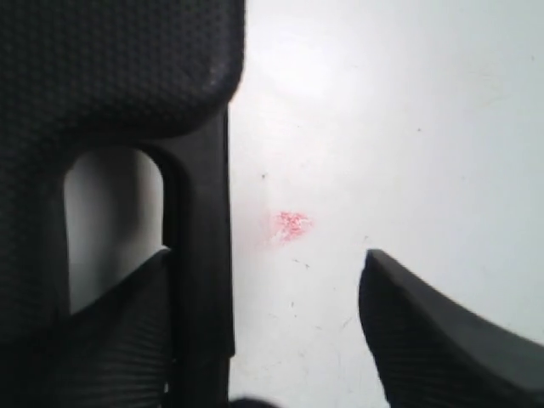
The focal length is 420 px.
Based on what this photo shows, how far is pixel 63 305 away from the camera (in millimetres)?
87

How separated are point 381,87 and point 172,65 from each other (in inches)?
4.42

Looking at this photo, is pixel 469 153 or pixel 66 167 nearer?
pixel 66 167

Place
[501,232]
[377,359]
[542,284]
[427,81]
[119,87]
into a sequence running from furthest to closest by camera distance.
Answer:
[542,284] > [501,232] > [427,81] > [377,359] > [119,87]

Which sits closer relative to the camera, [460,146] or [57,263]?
[57,263]

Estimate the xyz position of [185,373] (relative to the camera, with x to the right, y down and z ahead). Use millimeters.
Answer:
(-21, 47, 106)

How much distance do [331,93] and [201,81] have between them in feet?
0.287

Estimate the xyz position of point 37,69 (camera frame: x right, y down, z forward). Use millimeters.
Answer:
(-39, -19, 71)

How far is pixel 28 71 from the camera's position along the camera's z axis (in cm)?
7.0

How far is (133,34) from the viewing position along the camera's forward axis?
0.250 feet

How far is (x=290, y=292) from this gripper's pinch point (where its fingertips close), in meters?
0.045

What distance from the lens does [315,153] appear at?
0.528 feet

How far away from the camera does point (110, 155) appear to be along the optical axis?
129mm

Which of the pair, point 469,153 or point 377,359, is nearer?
point 377,359

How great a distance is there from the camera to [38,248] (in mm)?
76

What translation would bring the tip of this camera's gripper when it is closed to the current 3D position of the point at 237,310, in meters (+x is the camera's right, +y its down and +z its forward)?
(-0.014, 0.014, 0.035)

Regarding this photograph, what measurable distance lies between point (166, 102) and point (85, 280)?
76mm

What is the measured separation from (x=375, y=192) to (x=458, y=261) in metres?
0.063

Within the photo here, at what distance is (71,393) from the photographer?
0.055 metres

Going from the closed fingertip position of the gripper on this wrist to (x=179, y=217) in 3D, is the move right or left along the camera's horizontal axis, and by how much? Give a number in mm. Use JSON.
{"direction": "left", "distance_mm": 24}

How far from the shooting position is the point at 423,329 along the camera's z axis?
0.082m

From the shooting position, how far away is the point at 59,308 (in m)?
0.083

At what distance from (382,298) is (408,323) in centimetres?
1.5

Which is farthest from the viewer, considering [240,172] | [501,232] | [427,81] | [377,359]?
[501,232]

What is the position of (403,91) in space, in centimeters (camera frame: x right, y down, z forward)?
(5.5, -3.9, 17.6)

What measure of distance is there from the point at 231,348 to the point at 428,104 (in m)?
0.132

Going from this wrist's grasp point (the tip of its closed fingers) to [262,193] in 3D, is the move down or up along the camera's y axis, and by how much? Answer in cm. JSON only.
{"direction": "up", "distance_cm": 2.9}
